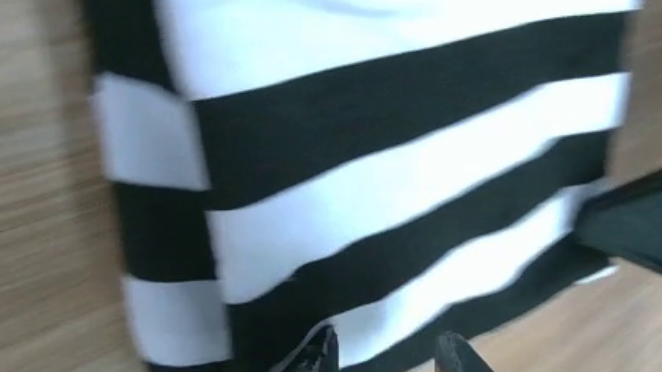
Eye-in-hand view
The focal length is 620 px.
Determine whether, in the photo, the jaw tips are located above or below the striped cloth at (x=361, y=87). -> In the photo, the jaw tips are below the striped cloth at (x=361, y=87).
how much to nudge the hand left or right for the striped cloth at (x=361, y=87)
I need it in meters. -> Roughly 0.006 m left for the striped cloth.
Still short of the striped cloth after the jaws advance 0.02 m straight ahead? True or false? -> true
